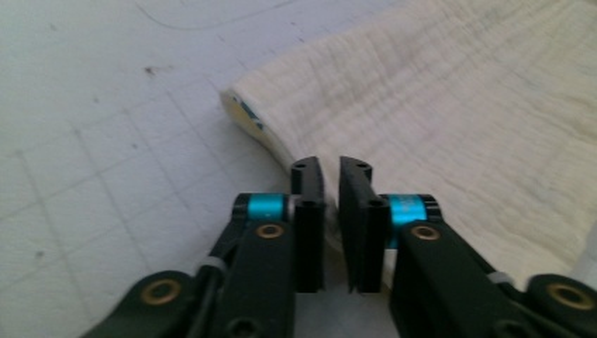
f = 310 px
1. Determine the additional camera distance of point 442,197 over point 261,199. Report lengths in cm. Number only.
4.9
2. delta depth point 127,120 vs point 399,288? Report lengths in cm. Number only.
6.1
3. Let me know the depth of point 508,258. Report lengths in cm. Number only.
10.8
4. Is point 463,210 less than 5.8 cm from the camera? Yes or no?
No
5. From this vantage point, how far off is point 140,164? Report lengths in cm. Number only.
12.1
